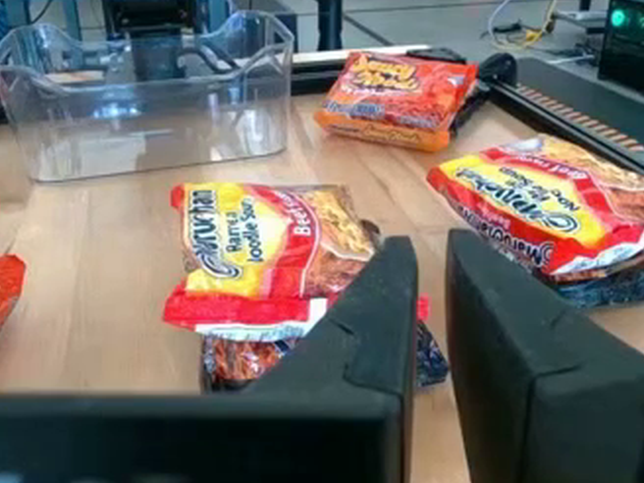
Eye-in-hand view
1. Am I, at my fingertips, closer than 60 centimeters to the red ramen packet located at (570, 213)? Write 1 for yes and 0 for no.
1
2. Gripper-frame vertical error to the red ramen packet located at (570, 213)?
9.3 centimeters down
